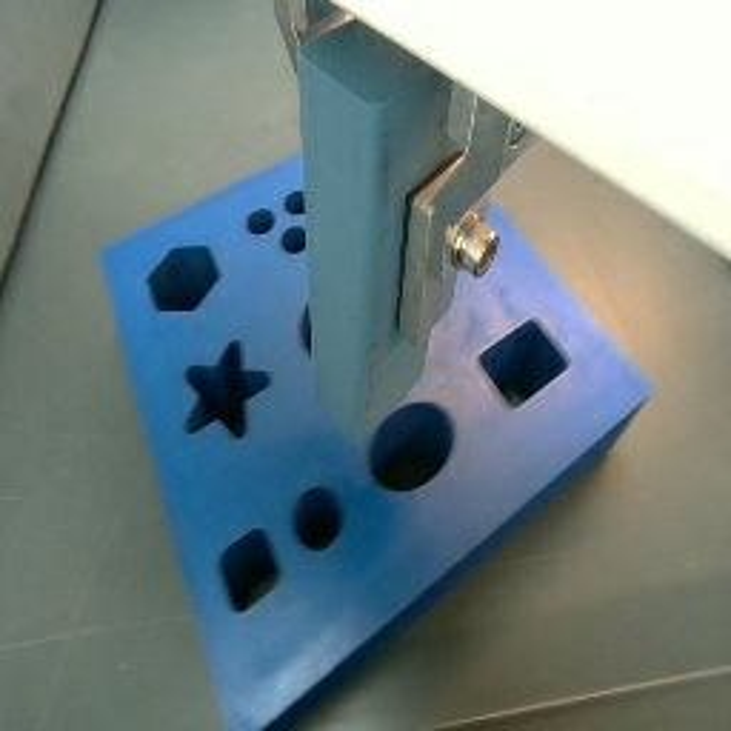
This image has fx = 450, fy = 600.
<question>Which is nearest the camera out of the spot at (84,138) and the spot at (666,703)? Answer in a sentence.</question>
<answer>Between the spot at (84,138) and the spot at (666,703), the one that comes first in depth is the spot at (666,703).</answer>
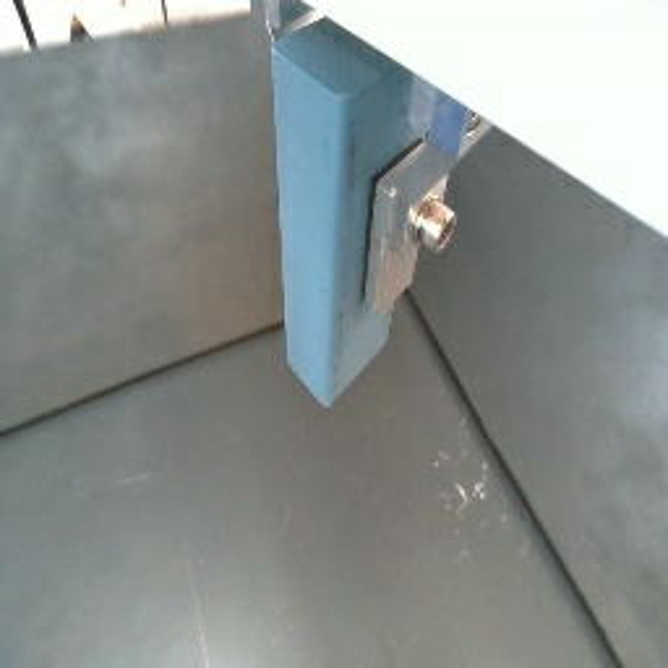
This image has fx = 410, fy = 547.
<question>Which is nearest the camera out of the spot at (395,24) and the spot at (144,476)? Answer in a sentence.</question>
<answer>Between the spot at (395,24) and the spot at (144,476), the one that comes first in depth is the spot at (395,24).</answer>
